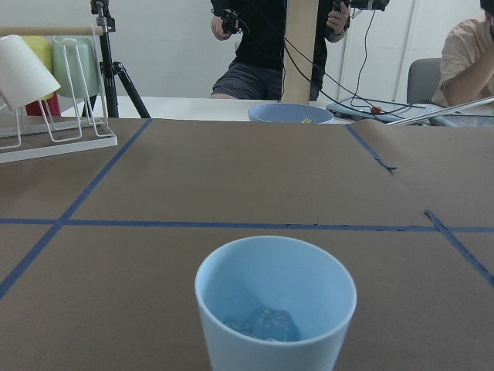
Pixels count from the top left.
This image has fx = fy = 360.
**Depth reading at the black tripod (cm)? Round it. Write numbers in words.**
eighty-three centimetres

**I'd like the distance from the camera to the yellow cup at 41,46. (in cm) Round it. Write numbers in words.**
fifty-two centimetres

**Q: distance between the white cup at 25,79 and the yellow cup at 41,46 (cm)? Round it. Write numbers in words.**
seven centimetres

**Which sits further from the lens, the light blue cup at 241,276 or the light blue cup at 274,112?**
the light blue cup at 274,112

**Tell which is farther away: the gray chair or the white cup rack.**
the gray chair

